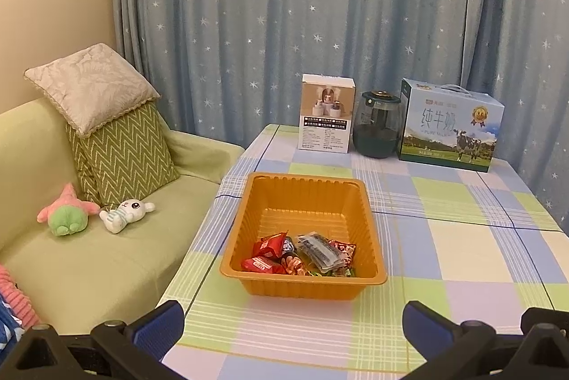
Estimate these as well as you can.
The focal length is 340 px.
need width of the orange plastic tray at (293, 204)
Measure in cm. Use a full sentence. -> In reality, the orange plastic tray at (293, 204) is 21.6 cm wide.
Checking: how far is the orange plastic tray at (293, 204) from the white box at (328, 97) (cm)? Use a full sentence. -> From the orange plastic tray at (293, 204) to the white box at (328, 97) it is 33.2 cm.
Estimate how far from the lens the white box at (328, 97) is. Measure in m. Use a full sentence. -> The white box at (328, 97) appears at a camera distance of 0.797 m.
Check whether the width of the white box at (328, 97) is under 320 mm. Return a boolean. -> True
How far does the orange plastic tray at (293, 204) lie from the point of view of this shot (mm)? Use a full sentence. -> The z-distance from the camera to the orange plastic tray at (293, 204) is 640 mm.
